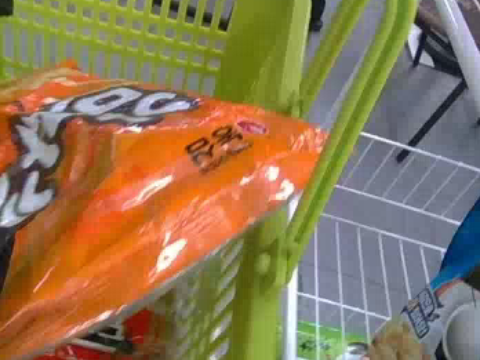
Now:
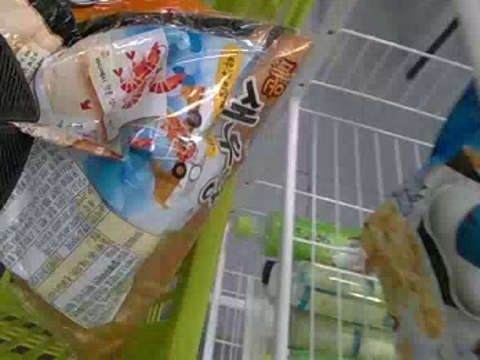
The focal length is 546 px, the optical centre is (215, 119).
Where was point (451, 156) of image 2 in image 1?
[468, 271]
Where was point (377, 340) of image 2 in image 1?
out of view
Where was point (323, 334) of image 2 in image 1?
out of view
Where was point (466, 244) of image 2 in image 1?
out of view
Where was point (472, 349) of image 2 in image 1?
out of view
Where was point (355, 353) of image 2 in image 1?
out of view
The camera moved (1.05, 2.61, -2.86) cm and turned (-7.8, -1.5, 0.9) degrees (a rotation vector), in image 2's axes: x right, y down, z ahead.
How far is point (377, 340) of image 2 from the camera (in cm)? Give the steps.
Match in image 1: out of view, so can't triangulate
Depth ≈ 67.6 cm
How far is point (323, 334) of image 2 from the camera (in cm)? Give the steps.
Match in image 1: out of view, so can't triangulate
Depth ≈ 67.6 cm
